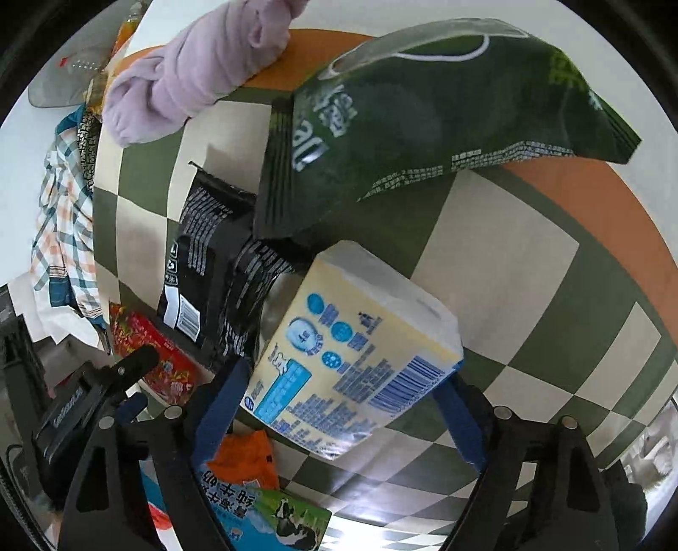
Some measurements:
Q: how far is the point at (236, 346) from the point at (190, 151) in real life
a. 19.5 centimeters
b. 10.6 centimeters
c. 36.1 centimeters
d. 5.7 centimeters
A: b. 10.6 centimeters
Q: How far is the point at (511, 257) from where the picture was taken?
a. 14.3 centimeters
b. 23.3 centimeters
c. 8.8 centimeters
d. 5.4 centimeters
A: c. 8.8 centimeters
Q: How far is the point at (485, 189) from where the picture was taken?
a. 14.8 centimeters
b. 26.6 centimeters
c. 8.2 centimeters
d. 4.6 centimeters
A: c. 8.2 centimeters
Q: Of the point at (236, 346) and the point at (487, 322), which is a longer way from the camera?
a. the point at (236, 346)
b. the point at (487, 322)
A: a. the point at (236, 346)
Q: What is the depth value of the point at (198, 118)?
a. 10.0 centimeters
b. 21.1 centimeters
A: a. 10.0 centimeters
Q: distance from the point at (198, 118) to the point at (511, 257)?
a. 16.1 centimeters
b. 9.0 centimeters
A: a. 16.1 centimeters
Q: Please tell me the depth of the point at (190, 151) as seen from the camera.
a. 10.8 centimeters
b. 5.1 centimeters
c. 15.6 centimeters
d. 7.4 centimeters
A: a. 10.8 centimeters
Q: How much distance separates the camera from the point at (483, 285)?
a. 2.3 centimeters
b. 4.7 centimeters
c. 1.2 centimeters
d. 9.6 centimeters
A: d. 9.6 centimeters
